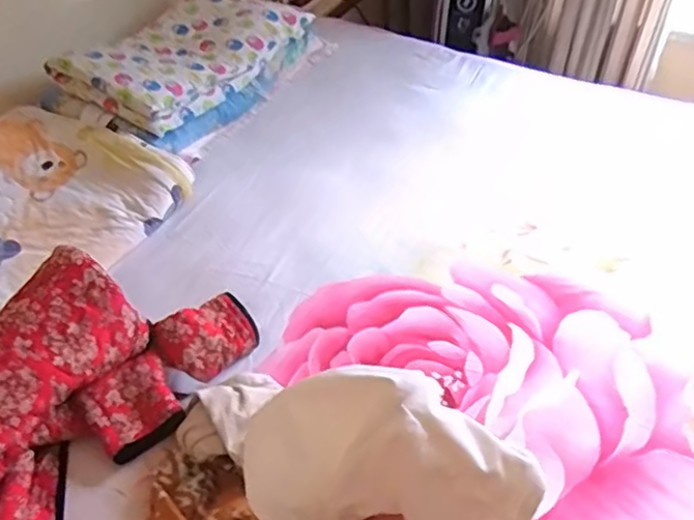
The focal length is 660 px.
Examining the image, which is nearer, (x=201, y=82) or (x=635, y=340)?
(x=635, y=340)

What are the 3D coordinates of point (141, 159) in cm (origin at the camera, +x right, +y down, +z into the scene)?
(-40.6, -19.9, 128.7)

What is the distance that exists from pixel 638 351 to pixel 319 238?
1.884ft

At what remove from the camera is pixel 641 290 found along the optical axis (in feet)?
3.760

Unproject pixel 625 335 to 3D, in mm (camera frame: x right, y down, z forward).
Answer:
(439, 120, 1067)

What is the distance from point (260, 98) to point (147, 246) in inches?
21.71

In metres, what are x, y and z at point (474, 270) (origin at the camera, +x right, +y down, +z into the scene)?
(0.225, 0.020, 1.180)

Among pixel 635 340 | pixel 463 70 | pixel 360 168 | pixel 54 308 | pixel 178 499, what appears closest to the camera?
pixel 178 499

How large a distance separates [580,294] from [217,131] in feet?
2.840

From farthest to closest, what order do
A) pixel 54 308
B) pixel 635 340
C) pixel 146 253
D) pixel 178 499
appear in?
pixel 146 253, pixel 635 340, pixel 54 308, pixel 178 499

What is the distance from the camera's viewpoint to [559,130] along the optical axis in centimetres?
153.1

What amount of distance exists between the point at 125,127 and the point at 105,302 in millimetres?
530

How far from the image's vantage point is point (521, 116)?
156.4 cm

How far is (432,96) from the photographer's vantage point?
1630 millimetres

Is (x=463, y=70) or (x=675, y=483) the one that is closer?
(x=675, y=483)

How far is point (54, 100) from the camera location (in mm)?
1417

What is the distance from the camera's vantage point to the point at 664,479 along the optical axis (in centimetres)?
90.0

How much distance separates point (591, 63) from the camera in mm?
2082

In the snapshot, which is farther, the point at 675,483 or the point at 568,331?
the point at 568,331

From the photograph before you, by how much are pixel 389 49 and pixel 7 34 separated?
94.9 centimetres

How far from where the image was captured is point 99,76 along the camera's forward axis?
4.453ft

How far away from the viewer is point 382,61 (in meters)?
1.754

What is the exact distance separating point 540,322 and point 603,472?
26.6cm
